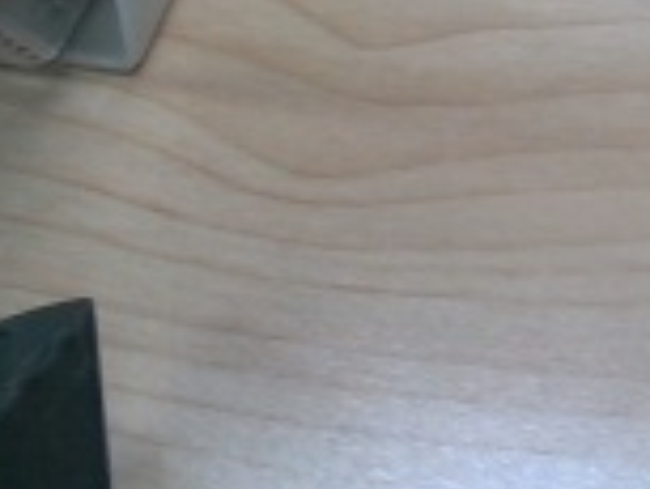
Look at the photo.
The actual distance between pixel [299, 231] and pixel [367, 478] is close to 0.035 metres.
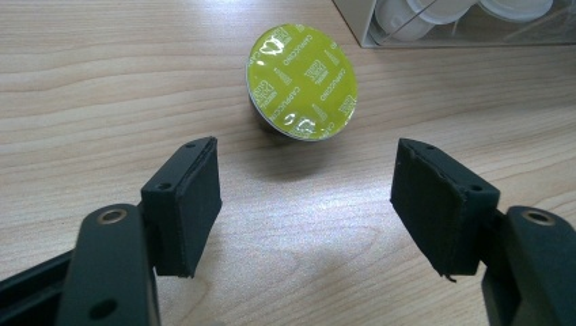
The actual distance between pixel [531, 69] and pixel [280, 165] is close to 0.235 metres.
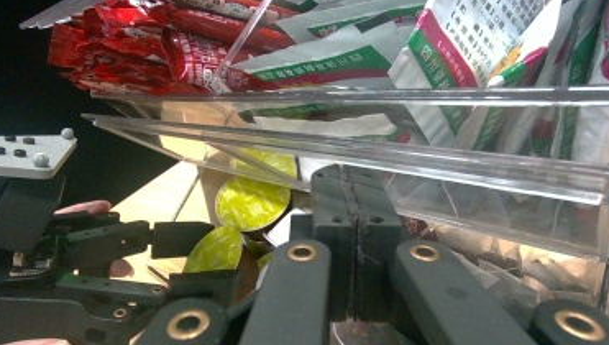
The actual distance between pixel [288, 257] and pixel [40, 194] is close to 0.143 metres.
